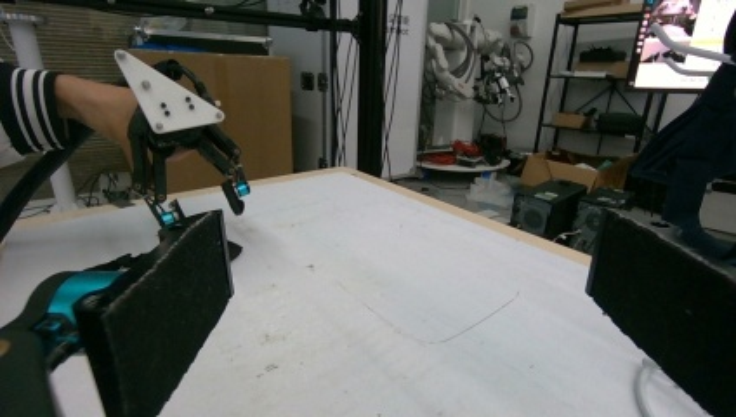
Of the point at (250, 141) and the point at (401, 110), the lower depth value goes to the point at (250, 141).
In the real scene, the point at (203, 379) and the point at (459, 59) are separated by 3.10 m, point to point.
Checking the point at (221, 58) against the point at (608, 40), the farther from the camera turns out to be the point at (608, 40).
By my estimate, the point at (459, 59) is 2.95 m from the camera.
Seen from the camera, the point at (412, 193) lies at a depth of 0.68 m.
In camera coordinates, the point at (203, 379) has a depth of 0.25 m.
The 3D distance between the point at (412, 193) and the point at (221, 58) comes to 1.52 m.
